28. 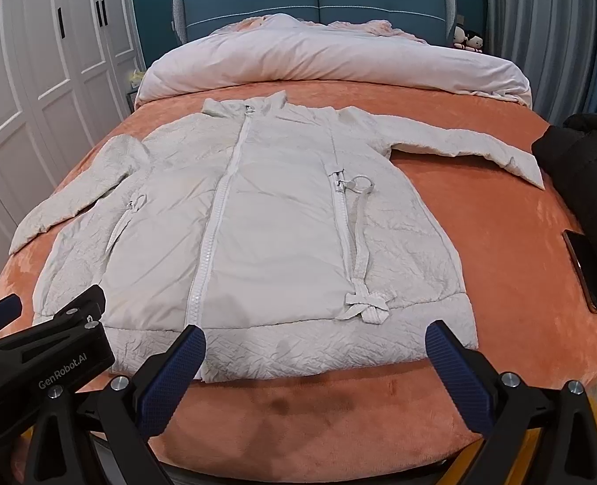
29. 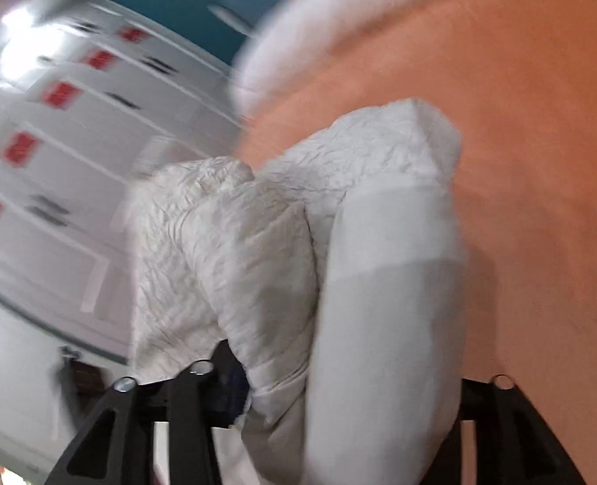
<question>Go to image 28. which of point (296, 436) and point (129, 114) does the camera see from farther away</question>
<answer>Point (129, 114)</answer>
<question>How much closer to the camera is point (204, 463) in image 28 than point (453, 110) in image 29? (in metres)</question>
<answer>0.092 metres</answer>
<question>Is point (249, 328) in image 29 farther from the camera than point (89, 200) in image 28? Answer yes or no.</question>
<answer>No</answer>
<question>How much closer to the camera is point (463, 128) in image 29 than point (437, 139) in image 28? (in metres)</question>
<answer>0.204 metres</answer>
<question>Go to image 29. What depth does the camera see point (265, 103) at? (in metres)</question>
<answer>Approximately 0.941 metres</answer>
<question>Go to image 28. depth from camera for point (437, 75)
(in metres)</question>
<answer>Approximately 0.775 metres</answer>
